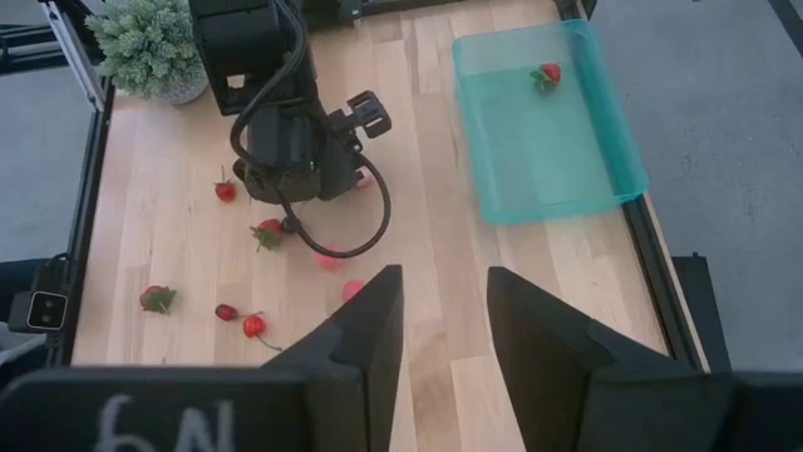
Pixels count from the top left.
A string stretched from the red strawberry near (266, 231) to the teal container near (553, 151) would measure 39.0cm.
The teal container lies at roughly 54.4cm from the camera.
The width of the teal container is 19.3cm.
